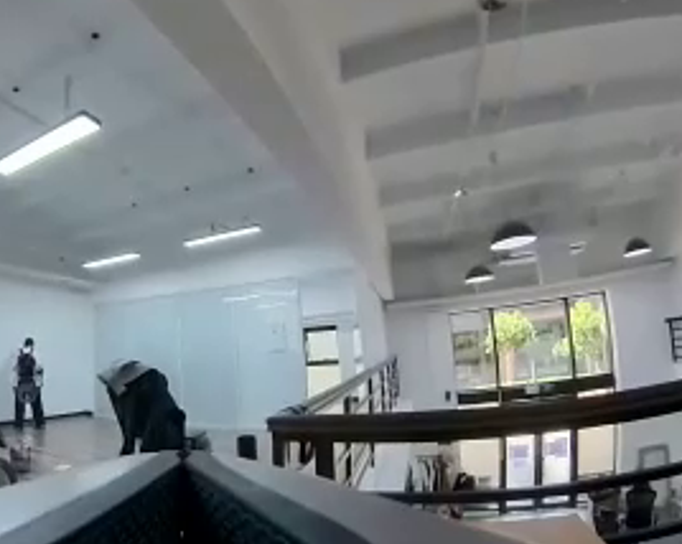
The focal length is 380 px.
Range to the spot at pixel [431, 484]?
Somewhere near 630.2 cm.
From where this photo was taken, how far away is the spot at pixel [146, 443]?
Around 206.8 cm.
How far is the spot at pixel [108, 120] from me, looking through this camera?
Roughly 313.7 cm from the viewpoint.
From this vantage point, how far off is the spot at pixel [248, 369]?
Depth: 518.6 cm.
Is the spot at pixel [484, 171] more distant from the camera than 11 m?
Nope.
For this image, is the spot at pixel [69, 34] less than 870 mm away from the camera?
Nope.
